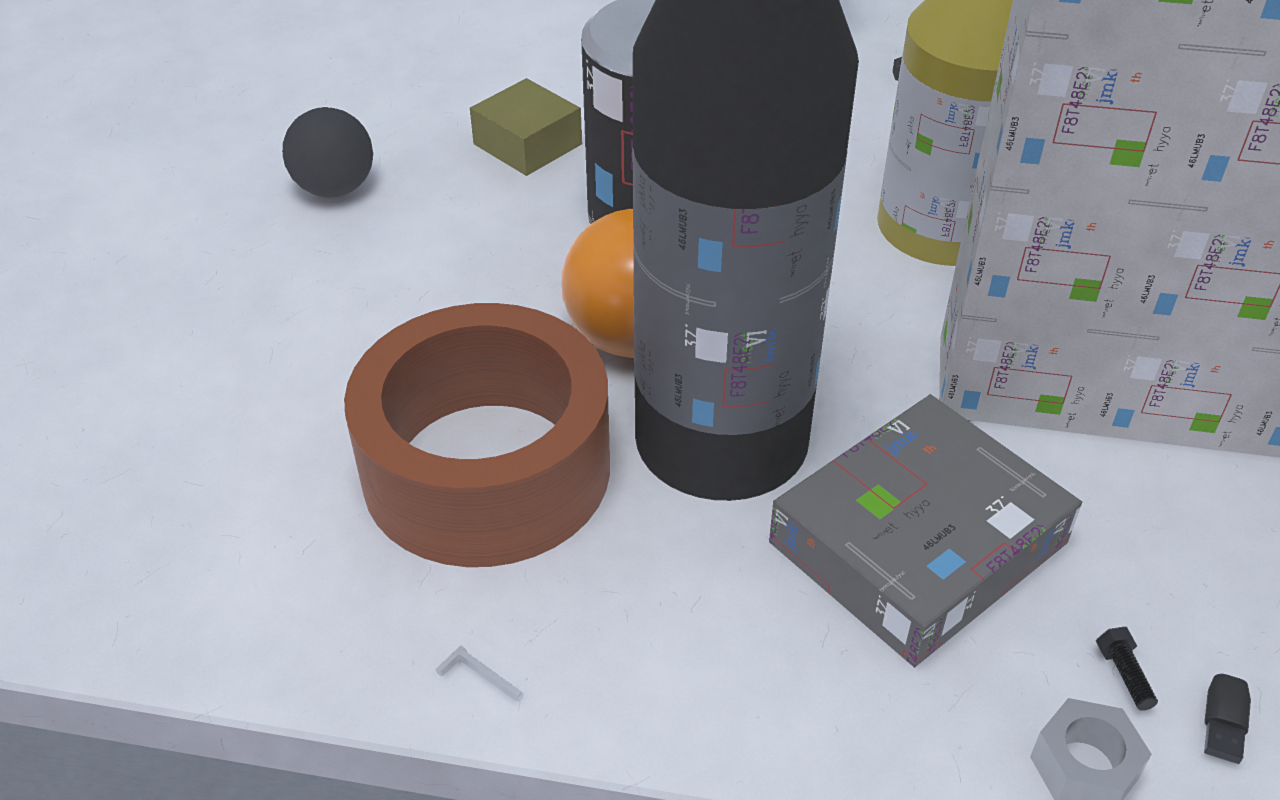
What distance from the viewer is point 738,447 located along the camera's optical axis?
0.524 metres

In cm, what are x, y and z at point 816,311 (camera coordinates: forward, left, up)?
(49.4, -6.6, 3.3)

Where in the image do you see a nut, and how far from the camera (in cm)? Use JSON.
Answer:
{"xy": [1098, 734], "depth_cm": 46.0}

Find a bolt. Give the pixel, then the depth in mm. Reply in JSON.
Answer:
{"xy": [1127, 665], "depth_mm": 479}

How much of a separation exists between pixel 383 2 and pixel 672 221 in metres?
0.469

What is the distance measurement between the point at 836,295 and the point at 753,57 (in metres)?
0.245

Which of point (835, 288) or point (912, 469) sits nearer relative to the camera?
point (912, 469)

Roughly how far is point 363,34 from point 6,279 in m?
0.275

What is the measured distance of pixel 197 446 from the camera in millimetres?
570

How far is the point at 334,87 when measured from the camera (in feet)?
2.536

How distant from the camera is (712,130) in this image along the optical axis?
0.421 metres

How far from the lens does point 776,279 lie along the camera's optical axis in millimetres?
465

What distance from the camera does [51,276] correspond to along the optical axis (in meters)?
0.651

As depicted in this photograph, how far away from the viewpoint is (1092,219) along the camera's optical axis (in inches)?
19.50

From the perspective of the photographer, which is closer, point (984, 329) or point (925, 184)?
point (984, 329)

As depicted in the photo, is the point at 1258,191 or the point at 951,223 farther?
the point at 951,223

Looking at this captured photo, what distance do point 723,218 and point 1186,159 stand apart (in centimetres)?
17.1

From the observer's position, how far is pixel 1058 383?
1.820 feet

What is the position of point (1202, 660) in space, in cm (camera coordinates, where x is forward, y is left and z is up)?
(49.1, -21.0, -9.7)
